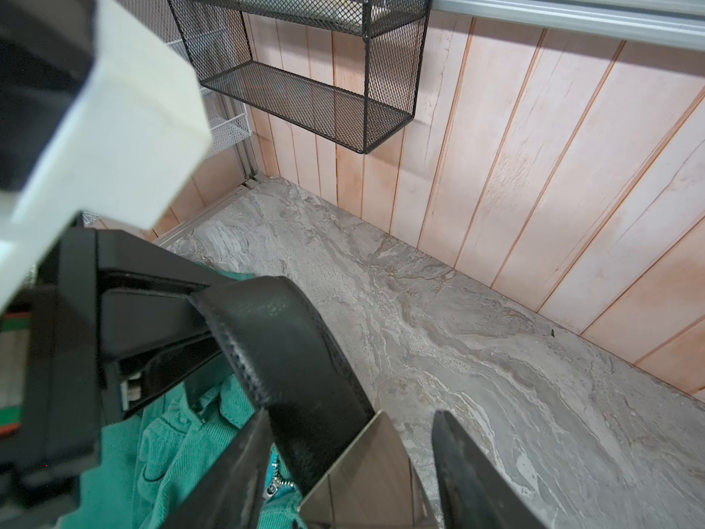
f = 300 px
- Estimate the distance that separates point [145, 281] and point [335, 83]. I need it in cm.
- 45.9 cm
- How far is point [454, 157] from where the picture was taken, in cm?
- 44.3 cm
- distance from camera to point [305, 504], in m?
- 0.079 m
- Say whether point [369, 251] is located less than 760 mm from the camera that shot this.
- Yes
